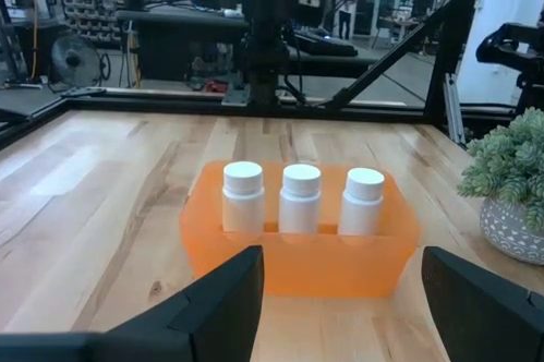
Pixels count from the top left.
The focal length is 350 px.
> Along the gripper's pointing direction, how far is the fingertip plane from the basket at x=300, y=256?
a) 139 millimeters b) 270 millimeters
a
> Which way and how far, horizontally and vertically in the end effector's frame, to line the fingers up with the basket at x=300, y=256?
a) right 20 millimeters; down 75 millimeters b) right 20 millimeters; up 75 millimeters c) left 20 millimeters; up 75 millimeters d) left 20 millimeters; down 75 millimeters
d
